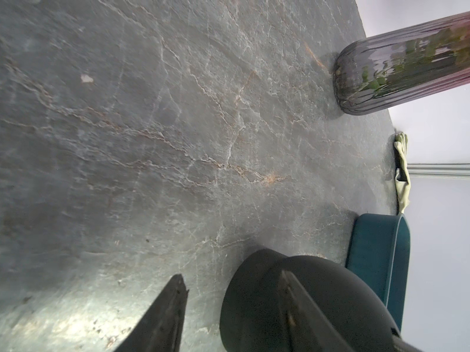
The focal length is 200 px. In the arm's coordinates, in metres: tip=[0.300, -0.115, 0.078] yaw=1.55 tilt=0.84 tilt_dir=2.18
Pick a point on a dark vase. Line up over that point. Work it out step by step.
Dark vase: at (411, 62)
Going straight down, the gripper lands at: (169, 248)
Offset right in the image ≈ 0.271 m
Offset up in the image ≈ 0.177 m
Image right, in the arm's axes = (cos(yaw), sin(yaw)) = (cos(1.55), sin(1.55)) = (0.021, 1.000)
Image up, in the arm's axes = (-sin(yaw), cos(yaw)) = (-1.000, 0.021)
Move = offset right · image right + offset up · image up = 0.271 · (0.021, 1.000) + 0.177 · (-1.000, 0.021) = (-0.171, 0.275) m
Goal = tip + move = (0.300, -0.115) + (-0.171, 0.275) = (0.129, 0.160) m
Length of the move = √((-0.171)² + 0.275²) = 0.324 m
Lined up before moving (within 0.02 m)? 0.324 ≥ 0.02, so no
